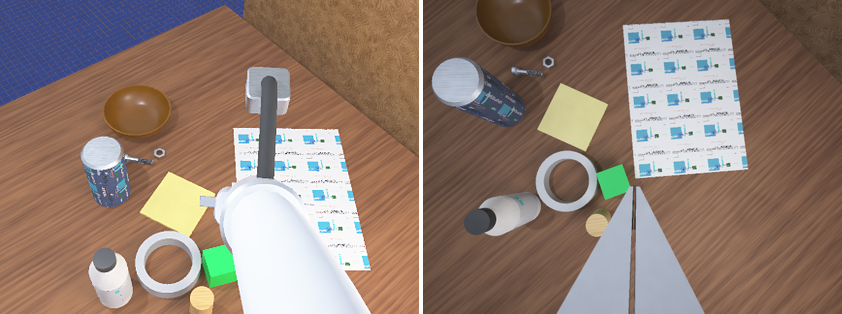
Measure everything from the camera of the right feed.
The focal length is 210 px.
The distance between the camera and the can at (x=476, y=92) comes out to 0.271 m.
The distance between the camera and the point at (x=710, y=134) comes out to 0.398 m.
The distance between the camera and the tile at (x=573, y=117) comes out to 0.389 m.
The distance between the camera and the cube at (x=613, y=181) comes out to 0.341 m.
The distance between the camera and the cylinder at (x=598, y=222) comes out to 0.322 m.
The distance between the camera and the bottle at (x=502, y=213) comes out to 0.277 m.
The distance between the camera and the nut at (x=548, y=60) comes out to 0.397 m.
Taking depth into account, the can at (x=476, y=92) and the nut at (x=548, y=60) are 0.165 m apart.
